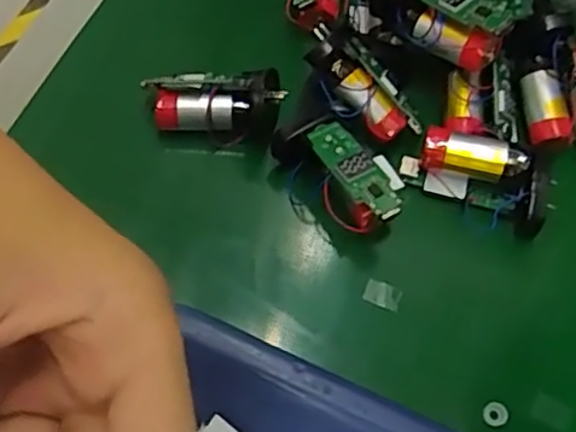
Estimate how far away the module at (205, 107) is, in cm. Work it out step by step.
Edge pixels: (152, 106), (285, 98)
Real span: about 5.0 cm
Span in pixels = sqrt((285 - 152)^2 + (106 - 98)^2) = 133 px
Focal length: about 720 px
Distance from the camera = focal length * real span / span in pixels = 720 * 5.0 / 133 = 27.1 cm
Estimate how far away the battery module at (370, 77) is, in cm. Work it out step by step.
Edge pixels: (319, 24), (417, 134)
Real span: about 5.4 cm
Span in pixels = sqrt((417 - 319)^2 + (134 - 24)^2) = 147 px
Distance from the camera = focal length * real span / span in pixels = 720 * 5.4 / 147 = 26.4 cm
